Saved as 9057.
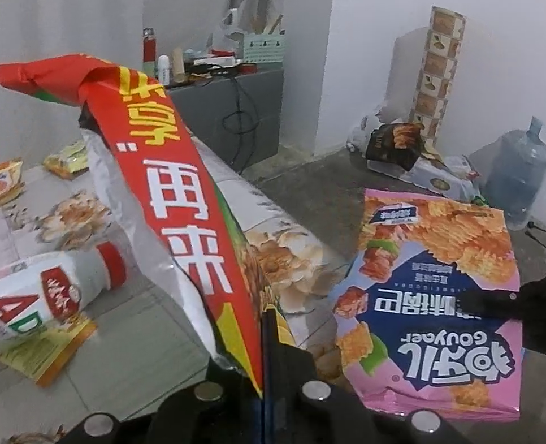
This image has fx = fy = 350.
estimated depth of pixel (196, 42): 126.3 centimeters
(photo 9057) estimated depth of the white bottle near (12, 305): 19.3 centimeters
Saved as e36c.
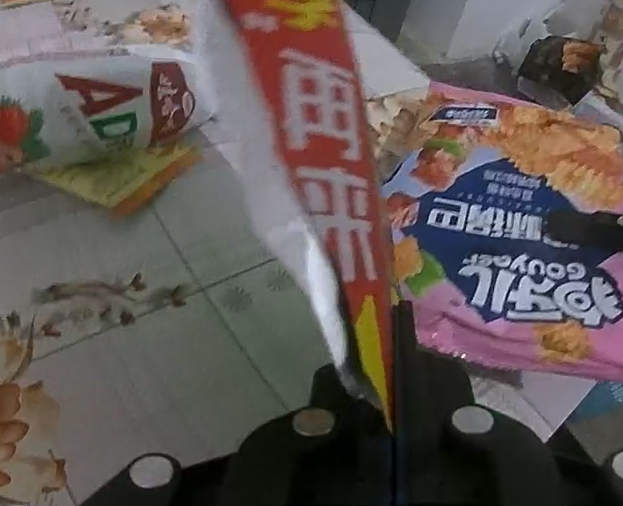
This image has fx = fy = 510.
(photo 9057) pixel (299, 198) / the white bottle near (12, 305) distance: 115.3 centimeters
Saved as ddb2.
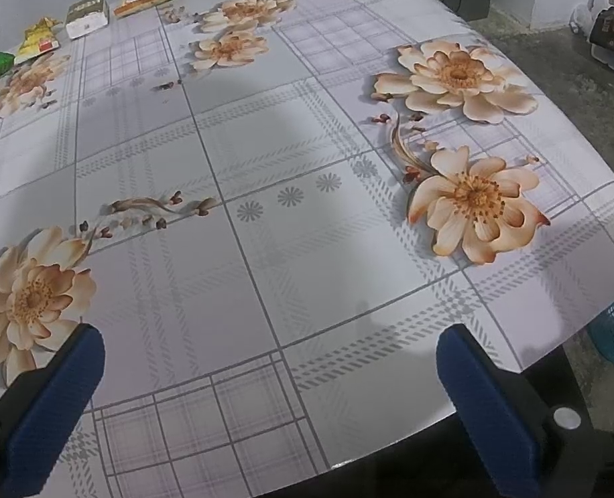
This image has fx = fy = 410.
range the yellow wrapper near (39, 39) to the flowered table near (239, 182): 40.2 centimeters
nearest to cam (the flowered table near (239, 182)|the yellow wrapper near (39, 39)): the flowered table
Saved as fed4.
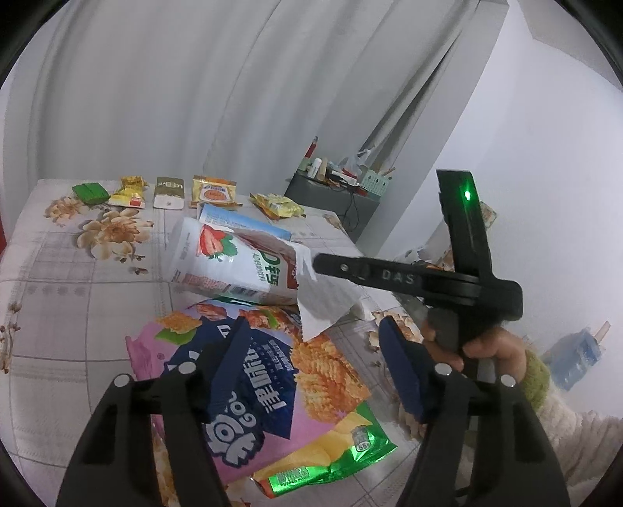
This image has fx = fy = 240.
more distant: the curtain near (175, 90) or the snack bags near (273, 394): the curtain
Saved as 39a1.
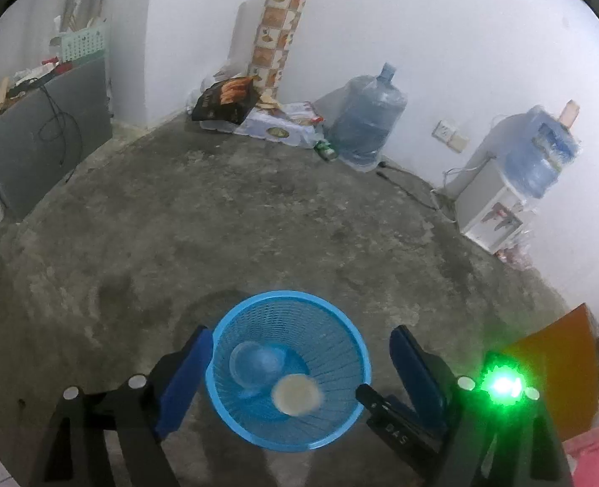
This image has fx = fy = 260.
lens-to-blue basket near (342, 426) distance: 30.3 centimeters
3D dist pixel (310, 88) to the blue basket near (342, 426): 129.8 centimeters
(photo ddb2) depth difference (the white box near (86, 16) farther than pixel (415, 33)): 6.9 centimeters
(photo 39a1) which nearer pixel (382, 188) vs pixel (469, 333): pixel (469, 333)
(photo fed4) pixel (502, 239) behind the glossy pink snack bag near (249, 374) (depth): 116.4 centimeters
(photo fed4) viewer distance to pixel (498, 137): 123.7 centimeters
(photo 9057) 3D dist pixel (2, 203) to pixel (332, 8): 130.6 centimeters
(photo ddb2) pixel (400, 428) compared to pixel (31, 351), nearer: pixel (400, 428)
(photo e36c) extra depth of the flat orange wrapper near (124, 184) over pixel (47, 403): 8.6 centimeters
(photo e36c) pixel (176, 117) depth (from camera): 28.8 centimeters
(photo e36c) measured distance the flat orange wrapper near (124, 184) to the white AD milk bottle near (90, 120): 4.1 centimeters
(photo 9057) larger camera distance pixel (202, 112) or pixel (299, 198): pixel (299, 198)
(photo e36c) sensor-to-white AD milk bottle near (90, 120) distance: 25.5 centimeters
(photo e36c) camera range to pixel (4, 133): 22.6 centimeters
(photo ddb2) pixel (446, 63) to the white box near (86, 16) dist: 42.5 centimeters
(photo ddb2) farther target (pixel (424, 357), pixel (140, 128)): pixel (140, 128)
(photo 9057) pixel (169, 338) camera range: 24.1 centimeters
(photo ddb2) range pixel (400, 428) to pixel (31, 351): 20.0 centimeters
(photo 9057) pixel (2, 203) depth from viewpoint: 35.6 centimeters
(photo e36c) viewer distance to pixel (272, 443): 7.9 centimeters
